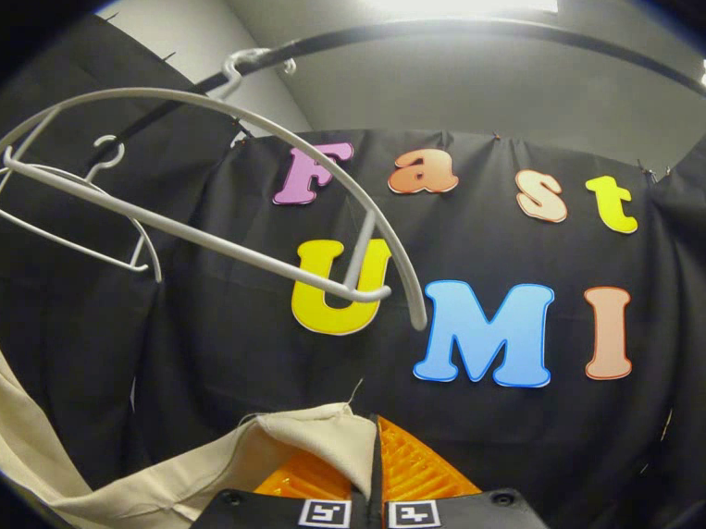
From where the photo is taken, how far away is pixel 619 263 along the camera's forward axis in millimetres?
611

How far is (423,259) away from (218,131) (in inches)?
42.18

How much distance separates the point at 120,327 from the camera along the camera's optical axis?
0.728 metres

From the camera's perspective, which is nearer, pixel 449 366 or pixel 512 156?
pixel 449 366

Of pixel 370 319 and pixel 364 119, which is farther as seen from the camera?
pixel 364 119

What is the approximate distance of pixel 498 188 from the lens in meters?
0.826

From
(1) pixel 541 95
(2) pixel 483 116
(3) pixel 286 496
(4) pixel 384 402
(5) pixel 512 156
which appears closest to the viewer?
(3) pixel 286 496

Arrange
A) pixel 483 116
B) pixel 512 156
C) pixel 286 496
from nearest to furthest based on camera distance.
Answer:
pixel 286 496 → pixel 512 156 → pixel 483 116

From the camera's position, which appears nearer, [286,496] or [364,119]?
[286,496]

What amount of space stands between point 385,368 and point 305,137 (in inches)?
40.65

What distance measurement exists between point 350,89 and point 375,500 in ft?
8.168

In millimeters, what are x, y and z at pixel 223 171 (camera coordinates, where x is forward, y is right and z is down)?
(1106, -541, -451)

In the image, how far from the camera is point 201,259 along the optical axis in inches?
36.76

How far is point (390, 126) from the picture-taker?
2246 mm

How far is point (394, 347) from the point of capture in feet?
2.252

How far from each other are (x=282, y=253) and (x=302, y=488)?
0.884 m

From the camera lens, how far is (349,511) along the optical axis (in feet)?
0.176

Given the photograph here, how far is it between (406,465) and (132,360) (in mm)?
1038

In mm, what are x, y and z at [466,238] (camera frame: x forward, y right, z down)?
(777, 314, -88)

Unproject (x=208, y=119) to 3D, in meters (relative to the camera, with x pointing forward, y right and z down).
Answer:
(1.036, -0.625, -0.726)

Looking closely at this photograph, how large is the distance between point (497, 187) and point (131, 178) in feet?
3.955

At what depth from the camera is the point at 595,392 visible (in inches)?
19.04

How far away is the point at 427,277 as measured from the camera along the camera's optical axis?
2.471ft
